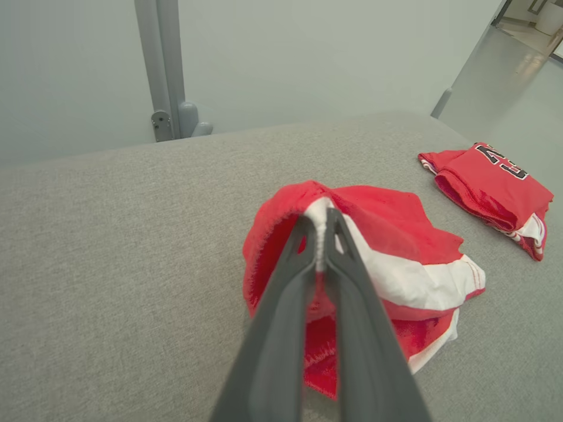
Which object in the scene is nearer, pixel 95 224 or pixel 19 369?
pixel 19 369

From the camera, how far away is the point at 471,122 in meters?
1.52

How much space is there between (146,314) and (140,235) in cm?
7.7

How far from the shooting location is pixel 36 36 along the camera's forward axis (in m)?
0.45

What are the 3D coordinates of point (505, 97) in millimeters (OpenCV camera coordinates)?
(1621, -826, 1862)

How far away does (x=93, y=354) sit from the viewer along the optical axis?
21.1 centimetres

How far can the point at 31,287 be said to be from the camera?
9.23 inches

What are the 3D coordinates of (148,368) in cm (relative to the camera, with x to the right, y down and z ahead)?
(-9.3, 11.1, 21.0)

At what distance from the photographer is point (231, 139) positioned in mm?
413

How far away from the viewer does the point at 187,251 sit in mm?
272

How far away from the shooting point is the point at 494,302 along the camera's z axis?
0.953 ft

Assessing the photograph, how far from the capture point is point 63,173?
0.32 metres

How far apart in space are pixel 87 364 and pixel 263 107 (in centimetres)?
66.7

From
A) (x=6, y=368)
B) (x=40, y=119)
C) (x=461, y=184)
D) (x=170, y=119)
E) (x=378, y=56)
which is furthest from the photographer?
(x=378, y=56)

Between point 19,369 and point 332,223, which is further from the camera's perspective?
point 19,369

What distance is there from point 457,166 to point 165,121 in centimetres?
59.1

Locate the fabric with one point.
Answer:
(399,234)

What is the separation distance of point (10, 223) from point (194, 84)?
467mm
